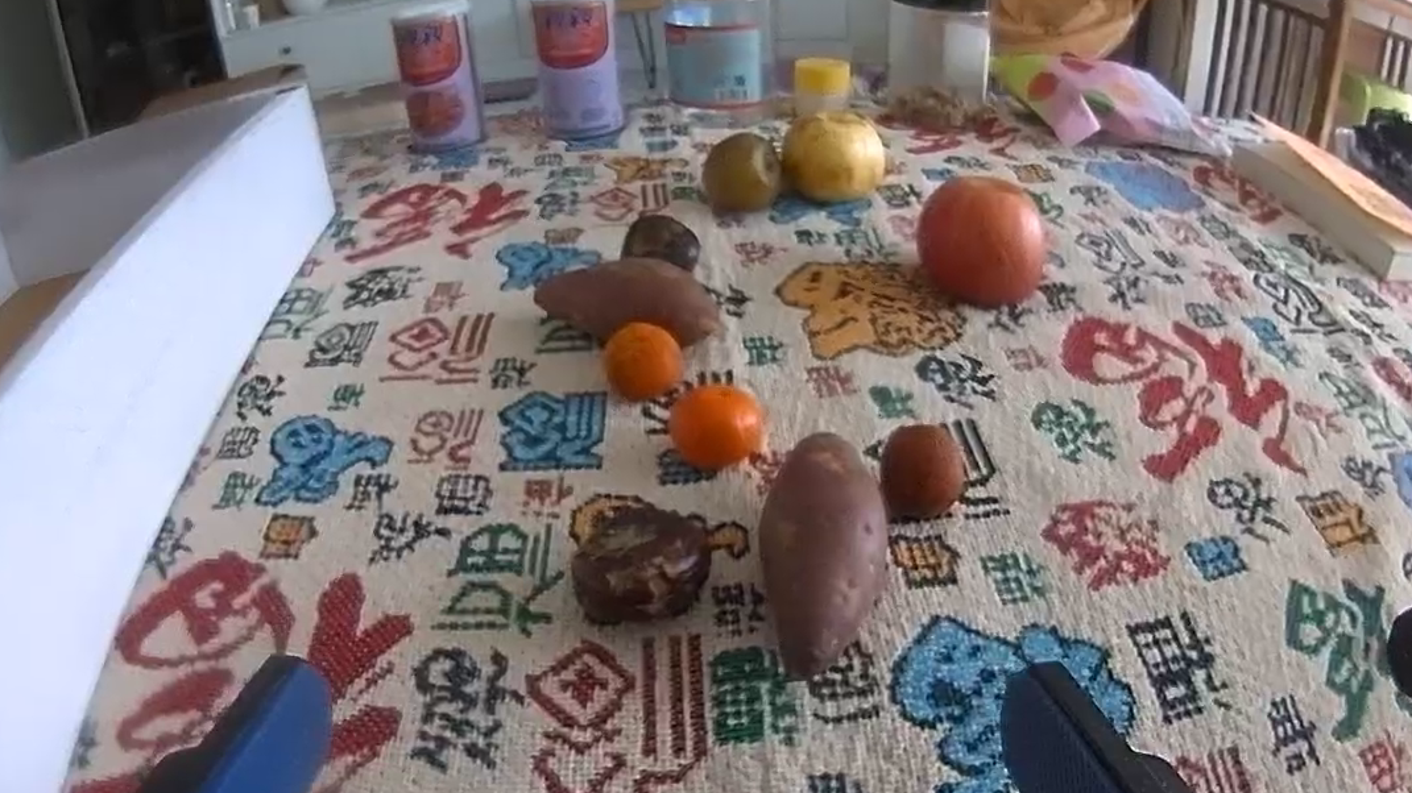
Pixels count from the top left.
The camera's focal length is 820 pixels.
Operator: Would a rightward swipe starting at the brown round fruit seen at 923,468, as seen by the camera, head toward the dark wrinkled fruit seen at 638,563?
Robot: No.
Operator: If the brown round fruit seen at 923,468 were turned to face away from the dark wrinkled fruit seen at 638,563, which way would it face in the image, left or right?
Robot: Right.
